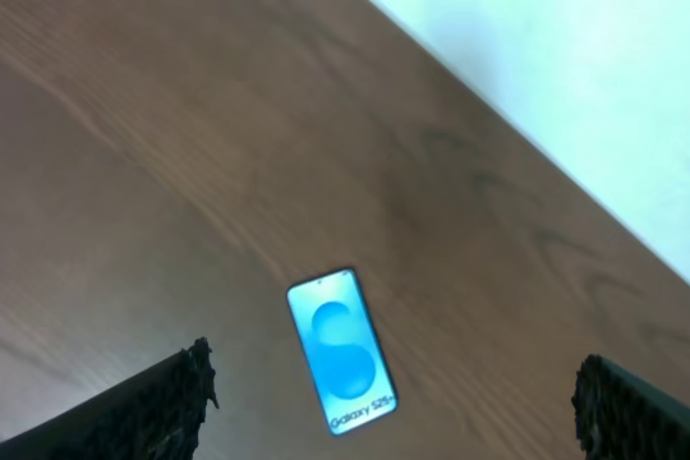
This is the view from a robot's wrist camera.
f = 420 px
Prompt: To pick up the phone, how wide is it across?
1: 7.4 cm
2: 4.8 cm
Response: 1

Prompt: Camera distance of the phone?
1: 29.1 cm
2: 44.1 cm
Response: 2

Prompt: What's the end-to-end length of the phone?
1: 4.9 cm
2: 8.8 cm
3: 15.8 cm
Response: 3

